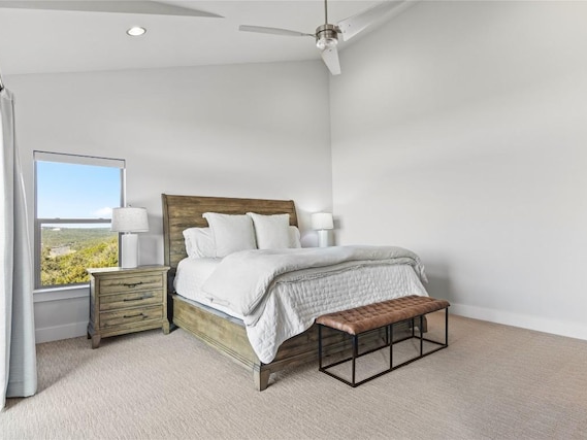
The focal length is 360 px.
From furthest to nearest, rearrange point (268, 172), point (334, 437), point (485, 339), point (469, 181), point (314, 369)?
1. point (268, 172)
2. point (469, 181)
3. point (485, 339)
4. point (314, 369)
5. point (334, 437)

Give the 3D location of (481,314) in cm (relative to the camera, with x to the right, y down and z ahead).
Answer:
(205, 104, 397)

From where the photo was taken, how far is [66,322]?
11.1 ft

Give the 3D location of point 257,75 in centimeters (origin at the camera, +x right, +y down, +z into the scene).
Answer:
(-51, -203, 499)

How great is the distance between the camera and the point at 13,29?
2.56 metres

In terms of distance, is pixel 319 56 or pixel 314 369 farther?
pixel 319 56

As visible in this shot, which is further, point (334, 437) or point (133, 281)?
point (133, 281)

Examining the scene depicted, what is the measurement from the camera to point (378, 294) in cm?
299

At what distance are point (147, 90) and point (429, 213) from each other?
3638 millimetres

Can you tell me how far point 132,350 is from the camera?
303cm

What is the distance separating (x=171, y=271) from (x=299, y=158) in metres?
2.58

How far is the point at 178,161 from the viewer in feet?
13.9

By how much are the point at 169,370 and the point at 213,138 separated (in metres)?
2.89

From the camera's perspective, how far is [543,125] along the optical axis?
354 centimetres

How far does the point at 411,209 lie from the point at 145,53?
140 inches

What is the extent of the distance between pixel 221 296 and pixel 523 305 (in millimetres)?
3054

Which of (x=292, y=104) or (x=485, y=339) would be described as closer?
(x=485, y=339)

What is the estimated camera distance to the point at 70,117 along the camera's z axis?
346 centimetres

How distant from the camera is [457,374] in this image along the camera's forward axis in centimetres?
250

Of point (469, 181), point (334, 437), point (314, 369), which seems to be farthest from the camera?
point (469, 181)

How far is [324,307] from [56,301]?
2596 millimetres

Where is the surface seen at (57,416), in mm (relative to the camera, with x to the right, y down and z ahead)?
(-1320, 1100, 1952)

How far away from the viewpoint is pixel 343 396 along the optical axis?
2200 mm
